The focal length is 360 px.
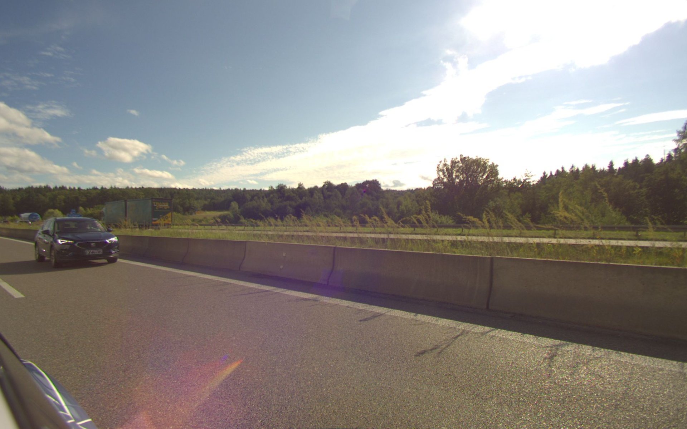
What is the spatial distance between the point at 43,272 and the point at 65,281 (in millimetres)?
2653

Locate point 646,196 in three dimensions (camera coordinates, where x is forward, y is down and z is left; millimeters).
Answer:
(52383, -2447, -45211)

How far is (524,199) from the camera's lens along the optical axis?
69.9 meters

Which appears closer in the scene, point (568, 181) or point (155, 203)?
point (155, 203)

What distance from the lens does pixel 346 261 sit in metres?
7.90

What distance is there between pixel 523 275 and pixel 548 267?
1.28 feet

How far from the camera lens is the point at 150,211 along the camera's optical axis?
141ft

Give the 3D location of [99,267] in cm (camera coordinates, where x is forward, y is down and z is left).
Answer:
(1153, 171, 771)

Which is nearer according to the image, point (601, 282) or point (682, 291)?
point (682, 291)

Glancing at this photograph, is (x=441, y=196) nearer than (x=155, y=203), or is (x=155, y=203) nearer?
(x=155, y=203)

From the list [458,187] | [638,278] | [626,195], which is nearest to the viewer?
[638,278]

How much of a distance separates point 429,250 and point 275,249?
4259mm

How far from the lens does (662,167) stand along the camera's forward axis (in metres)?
53.4

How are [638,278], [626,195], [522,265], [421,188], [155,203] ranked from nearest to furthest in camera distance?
[638,278] → [522,265] → [155,203] → [626,195] → [421,188]

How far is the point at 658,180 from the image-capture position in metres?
51.1

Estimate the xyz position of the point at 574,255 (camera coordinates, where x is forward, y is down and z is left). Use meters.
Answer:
(5.73, 0.66, -3.80)

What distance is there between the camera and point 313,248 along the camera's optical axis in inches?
339

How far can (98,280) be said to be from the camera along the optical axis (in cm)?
894

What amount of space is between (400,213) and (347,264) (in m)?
67.2

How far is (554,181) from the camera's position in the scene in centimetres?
6112

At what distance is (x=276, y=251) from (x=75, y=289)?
4.47m

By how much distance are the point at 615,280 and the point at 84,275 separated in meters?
12.0

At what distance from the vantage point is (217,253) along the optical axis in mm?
11410
